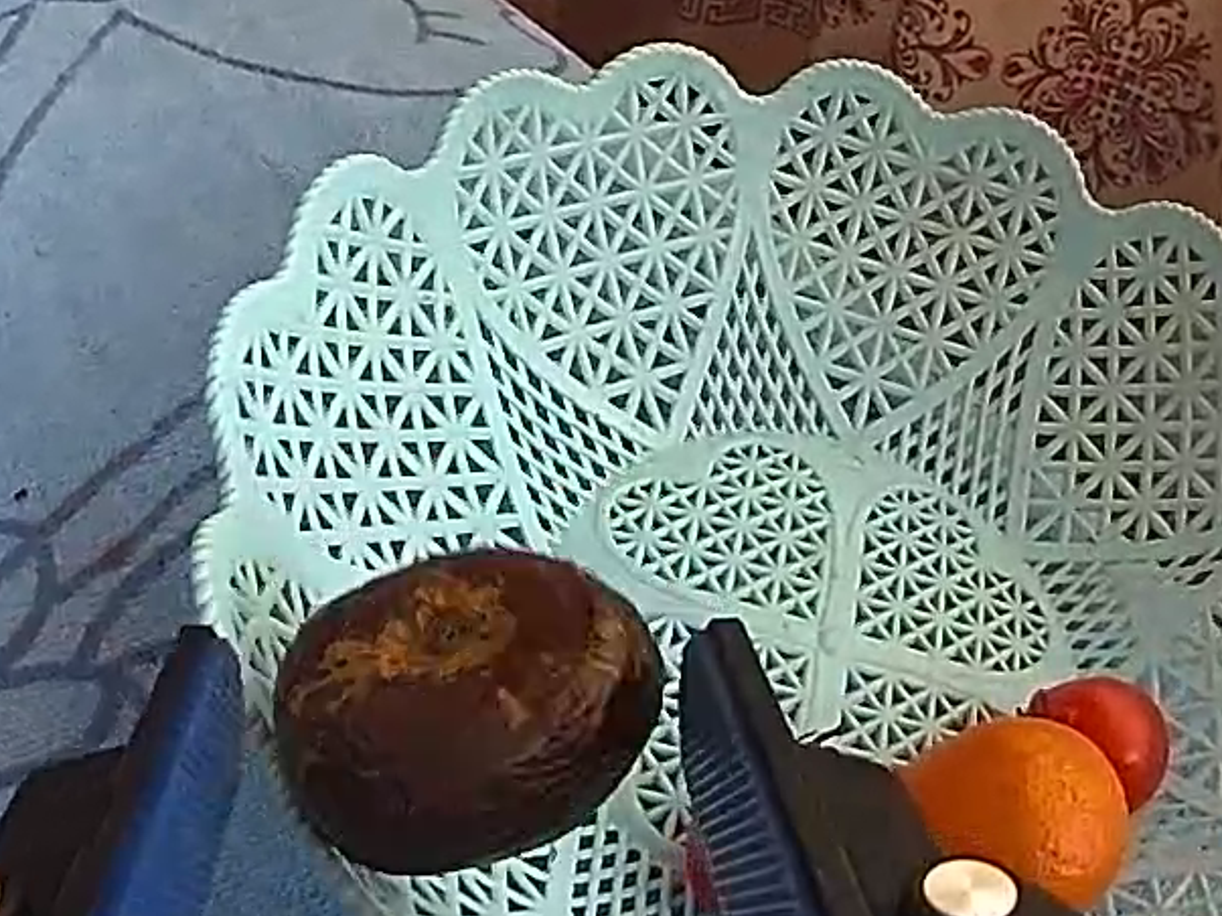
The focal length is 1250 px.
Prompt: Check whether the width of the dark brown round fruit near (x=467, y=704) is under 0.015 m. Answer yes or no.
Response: no

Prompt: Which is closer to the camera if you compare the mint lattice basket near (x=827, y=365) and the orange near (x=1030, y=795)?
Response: the orange

